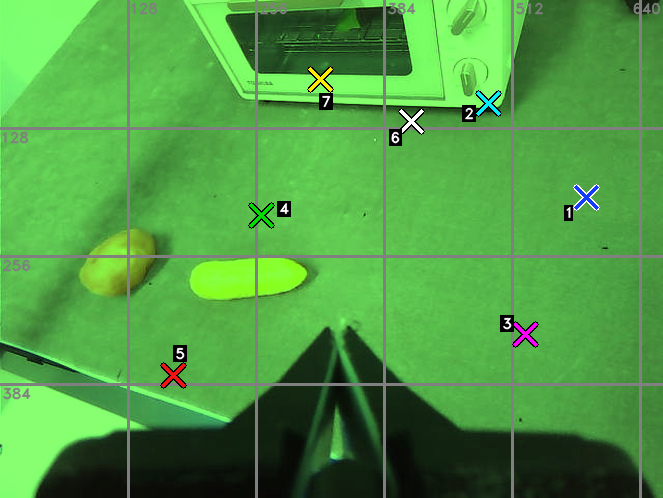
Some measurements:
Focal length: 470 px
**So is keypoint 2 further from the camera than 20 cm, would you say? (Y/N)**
Y.

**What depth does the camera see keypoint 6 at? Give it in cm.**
59.9

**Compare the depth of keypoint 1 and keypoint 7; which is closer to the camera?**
keypoint 1

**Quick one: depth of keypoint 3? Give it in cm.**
42.9

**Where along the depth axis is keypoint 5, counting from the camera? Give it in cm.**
50.8

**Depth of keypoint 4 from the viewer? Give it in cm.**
58.7

